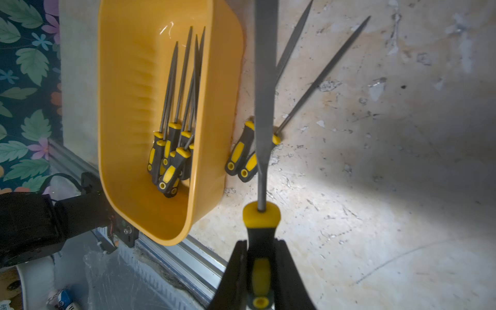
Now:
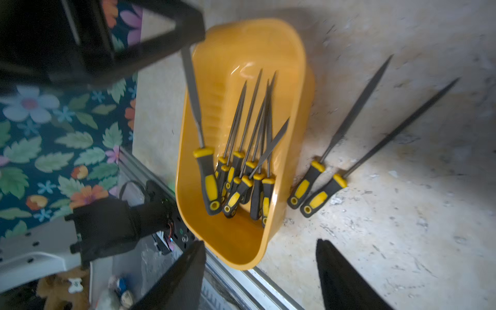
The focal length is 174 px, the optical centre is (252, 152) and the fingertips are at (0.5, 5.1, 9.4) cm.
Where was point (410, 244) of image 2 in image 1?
[338, 191]
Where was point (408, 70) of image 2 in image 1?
[328, 13]
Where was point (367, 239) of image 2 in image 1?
[302, 195]
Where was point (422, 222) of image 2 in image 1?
[347, 167]
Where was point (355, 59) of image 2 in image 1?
[282, 6]
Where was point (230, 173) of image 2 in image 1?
[166, 148]
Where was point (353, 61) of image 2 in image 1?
[280, 9]
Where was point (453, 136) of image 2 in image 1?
[368, 77]
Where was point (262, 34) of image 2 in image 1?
out of view
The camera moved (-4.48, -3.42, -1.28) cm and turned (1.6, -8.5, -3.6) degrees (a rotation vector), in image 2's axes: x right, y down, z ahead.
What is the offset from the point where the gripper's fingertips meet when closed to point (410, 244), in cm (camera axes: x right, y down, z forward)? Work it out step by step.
In image 1: (338, 191)
Lens distortion: small
Without the rotation = (338, 191) rotated by (-1.6, 8.5, 3.6) degrees = (371, 207)
Shift in x = 371 - 410 = -39 px
Pixels from centre = 371 - 252 = 119 px
Depth = (focal length × move right - pixels from centre × move ahead) / shift = (174 × (-4.48) - 119 × (-1.28)) / (-39) = (-779.52 - (-152.32)) / (-39) = -627.2 / (-39) = 16.1 cm
Right of the camera ≈ 14.6 cm
Down from the camera ≈ 8.0 cm
Offset = (right, down, depth) - fingertips = (14.6, 8.0, 16.1) - (0.5, 5.1, 9.4) = (14.1, 2.9, 6.7) cm
If I closed now, would that point be between the fingertips? no
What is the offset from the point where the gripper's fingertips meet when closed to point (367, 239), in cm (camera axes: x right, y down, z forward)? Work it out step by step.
In image 1: (302, 195)
Lens distortion: small
Without the rotation = (302, 195) rotated by (-1.6, 8.5, 3.6) degrees = (329, 207)
Shift in x = 329 - 367 = -38 px
Pixels from centre = 329 - 252 = 77 px
Depth = (focal length × move right - pixels from centre × move ahead) / shift = (174 × (-4.48) - 77 × (-1.28)) / (-38) = (-779.52 - (-98.56)) / (-38) = -680.96 / (-38) = 17.9 cm
Right of the camera ≈ 11.8 cm
Down from the camera ≈ 8.4 cm
Offset = (right, down, depth) - fingertips = (11.8, 8.4, 17.9) - (0.5, 5.1, 9.4) = (11.3, 3.3, 8.5) cm
If I closed now, would that point be between the fingertips? no
